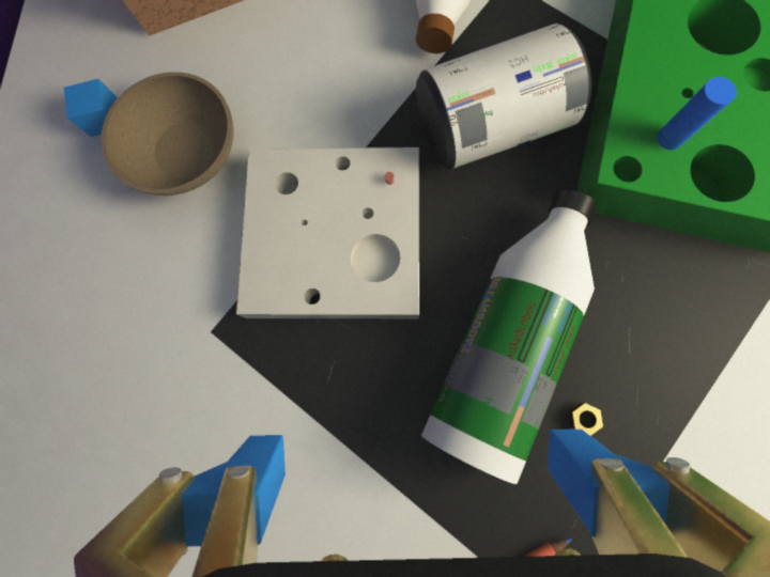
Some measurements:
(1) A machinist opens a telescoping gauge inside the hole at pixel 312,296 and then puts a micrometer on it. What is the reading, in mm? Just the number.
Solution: 12
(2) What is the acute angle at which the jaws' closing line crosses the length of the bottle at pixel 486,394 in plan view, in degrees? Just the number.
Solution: 64
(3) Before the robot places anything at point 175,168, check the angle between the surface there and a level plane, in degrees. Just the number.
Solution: 0
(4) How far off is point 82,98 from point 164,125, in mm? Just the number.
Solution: 62
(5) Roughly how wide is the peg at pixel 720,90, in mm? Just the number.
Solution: 18
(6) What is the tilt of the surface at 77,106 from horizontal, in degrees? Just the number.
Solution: 0
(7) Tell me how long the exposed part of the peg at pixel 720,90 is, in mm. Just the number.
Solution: 56
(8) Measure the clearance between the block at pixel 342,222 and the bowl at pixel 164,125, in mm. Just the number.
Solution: 13
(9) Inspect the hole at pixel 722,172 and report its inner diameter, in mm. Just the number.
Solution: 43
